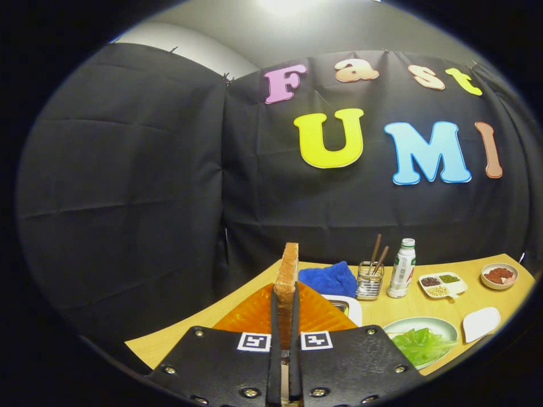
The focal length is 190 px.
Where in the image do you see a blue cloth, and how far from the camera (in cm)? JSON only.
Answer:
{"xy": [330, 279], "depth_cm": 48.6}

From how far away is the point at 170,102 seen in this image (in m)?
0.710

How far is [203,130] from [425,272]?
1302 millimetres

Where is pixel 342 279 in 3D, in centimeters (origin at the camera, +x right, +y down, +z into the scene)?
(20.3, 25.3, 46.7)

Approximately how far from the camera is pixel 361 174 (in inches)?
26.44

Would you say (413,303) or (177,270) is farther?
(177,270)

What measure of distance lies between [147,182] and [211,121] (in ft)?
1.814

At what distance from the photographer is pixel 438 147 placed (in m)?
0.474

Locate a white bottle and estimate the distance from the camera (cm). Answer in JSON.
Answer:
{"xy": [403, 268], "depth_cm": 37.1}

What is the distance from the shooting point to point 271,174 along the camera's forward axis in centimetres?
88.5

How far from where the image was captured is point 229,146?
40.03 inches

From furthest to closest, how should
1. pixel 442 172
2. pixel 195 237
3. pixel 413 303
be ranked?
pixel 195 237
pixel 442 172
pixel 413 303

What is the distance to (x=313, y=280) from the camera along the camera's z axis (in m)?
0.498

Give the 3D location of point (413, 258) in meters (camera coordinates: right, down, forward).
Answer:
(0.372, 0.164, 0.360)

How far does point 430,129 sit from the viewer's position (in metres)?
0.482

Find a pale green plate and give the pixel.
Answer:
(446, 326)

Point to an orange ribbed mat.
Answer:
(253, 314)

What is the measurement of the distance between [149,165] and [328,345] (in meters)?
0.891

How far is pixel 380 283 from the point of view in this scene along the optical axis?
1.389 feet

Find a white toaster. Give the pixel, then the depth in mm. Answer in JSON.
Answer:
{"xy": [349, 307], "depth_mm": 210}

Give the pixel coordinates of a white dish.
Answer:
(481, 323)

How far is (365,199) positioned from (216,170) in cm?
79.2

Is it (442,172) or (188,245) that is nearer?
(442,172)
